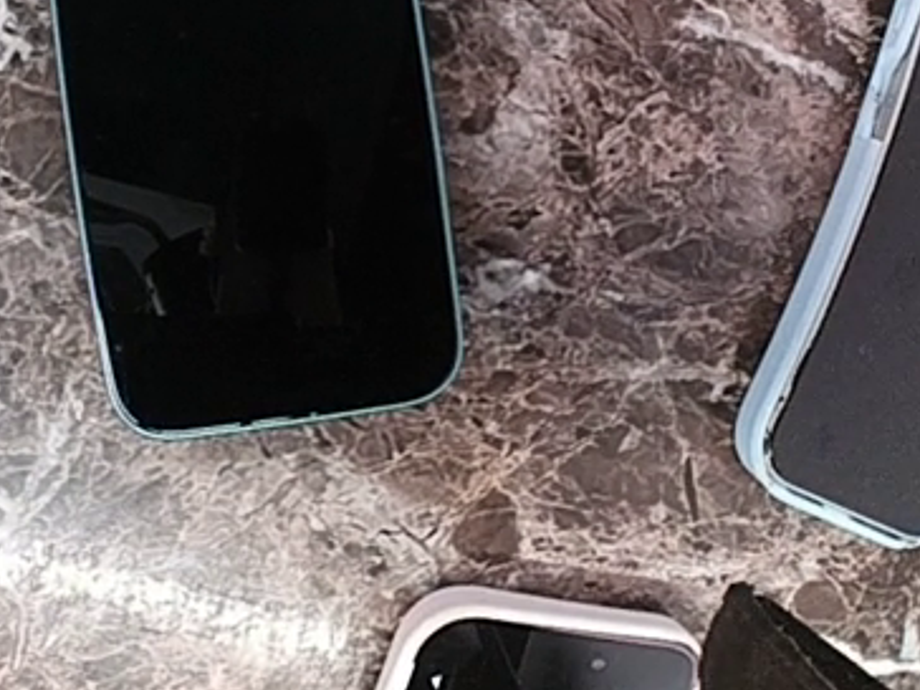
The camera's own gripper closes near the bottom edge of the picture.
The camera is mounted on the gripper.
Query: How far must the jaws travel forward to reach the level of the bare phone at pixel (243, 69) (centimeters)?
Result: 10 centimeters.
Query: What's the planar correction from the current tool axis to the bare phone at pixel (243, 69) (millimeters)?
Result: Left: 20 millimeters; up: 43 millimeters.
